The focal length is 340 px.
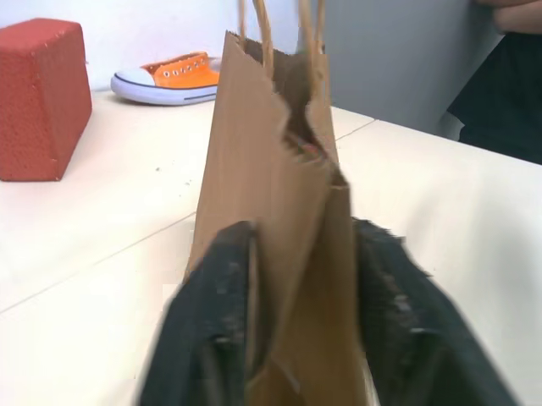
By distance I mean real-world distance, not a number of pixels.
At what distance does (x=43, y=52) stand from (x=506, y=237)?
0.451 m

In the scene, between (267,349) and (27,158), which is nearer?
(267,349)

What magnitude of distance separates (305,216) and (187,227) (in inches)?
8.70

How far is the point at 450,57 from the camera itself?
2.900ft

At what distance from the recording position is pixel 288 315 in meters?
0.076

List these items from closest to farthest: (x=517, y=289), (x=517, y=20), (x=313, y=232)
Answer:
(x=313, y=232) < (x=517, y=289) < (x=517, y=20)

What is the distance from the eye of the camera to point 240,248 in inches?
2.79

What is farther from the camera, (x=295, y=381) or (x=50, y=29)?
(x=50, y=29)

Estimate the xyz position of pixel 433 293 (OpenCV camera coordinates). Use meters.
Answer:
(0.031, 0.017, 0.063)

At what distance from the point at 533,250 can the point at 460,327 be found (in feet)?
1.073

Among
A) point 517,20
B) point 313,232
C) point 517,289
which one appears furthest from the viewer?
point 517,20

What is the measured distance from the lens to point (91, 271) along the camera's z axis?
0.733 feet

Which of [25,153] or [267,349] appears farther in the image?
[25,153]

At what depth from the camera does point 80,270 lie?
222 mm

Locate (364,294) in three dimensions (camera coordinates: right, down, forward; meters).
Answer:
(0.019, 0.019, 0.069)

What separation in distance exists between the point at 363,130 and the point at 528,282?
350mm

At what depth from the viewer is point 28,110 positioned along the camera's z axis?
27.2cm

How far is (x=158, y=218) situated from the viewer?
0.933 feet

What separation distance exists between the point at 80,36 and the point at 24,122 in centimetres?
18.9

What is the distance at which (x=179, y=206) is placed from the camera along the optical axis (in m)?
0.302

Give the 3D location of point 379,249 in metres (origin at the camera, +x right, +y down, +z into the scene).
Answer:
(0.023, 0.009, 0.070)

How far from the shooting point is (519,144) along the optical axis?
2.720 ft
